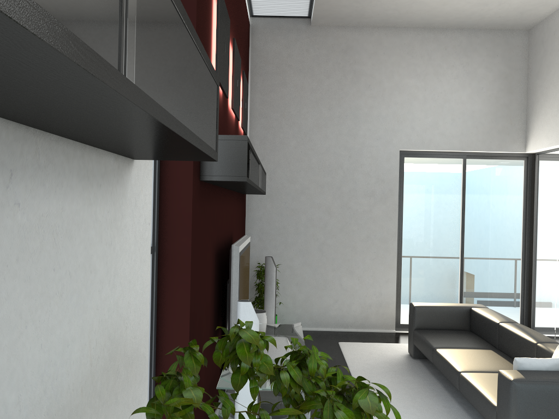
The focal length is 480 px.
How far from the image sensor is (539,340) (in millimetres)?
4374

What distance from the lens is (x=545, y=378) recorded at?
11.1ft

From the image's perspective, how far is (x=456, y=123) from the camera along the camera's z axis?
713cm

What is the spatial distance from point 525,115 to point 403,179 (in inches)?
78.4

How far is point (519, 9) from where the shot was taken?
6.39 m

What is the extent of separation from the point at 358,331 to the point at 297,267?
4.28ft

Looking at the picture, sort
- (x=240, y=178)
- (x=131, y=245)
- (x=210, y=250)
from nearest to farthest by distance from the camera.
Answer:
1. (x=131, y=245)
2. (x=240, y=178)
3. (x=210, y=250)

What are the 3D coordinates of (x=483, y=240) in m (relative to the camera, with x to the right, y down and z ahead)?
(3.07, 0.47, 7.27)

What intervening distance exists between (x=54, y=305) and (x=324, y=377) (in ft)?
2.50

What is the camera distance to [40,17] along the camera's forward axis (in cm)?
47

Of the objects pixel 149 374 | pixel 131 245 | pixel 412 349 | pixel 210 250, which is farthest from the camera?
pixel 412 349

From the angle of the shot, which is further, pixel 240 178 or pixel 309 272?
pixel 309 272

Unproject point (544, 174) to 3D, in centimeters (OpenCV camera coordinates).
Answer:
(378, -49, 690)

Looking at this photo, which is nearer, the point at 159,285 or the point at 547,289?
the point at 159,285

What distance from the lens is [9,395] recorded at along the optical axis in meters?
0.98

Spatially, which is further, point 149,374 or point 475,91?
point 475,91

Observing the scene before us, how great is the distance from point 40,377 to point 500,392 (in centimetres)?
334

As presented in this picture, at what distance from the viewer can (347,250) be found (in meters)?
7.15

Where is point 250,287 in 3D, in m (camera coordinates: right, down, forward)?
(-0.43, 1.15, 7.17)

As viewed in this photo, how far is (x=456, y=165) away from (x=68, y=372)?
687 cm

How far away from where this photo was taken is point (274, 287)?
246 inches

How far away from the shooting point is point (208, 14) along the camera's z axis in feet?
11.1

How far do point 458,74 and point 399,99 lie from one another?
0.93 meters
